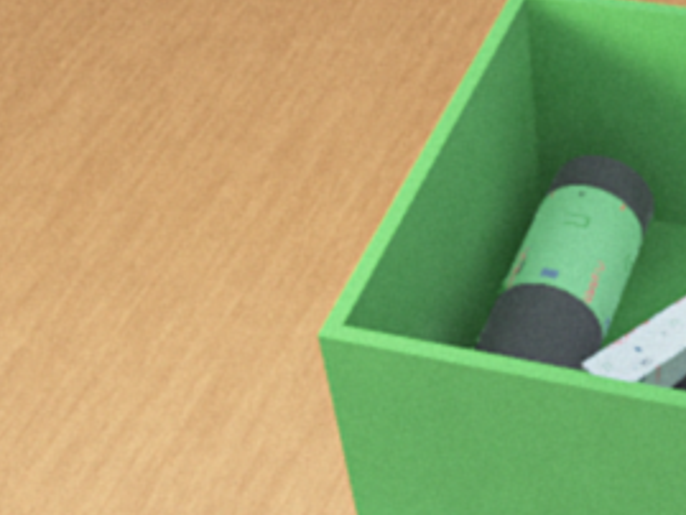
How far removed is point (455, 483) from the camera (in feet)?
3.503

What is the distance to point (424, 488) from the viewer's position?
1085 millimetres

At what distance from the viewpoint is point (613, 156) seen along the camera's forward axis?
1339 millimetres

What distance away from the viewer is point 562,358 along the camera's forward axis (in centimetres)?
116.6

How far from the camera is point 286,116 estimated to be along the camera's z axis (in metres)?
2.921

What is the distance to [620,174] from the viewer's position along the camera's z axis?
1293 mm

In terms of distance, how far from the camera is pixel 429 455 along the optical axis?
105.7cm

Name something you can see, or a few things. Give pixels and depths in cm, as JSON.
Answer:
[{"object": "bottle", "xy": [572, 266], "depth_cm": 121.9}]
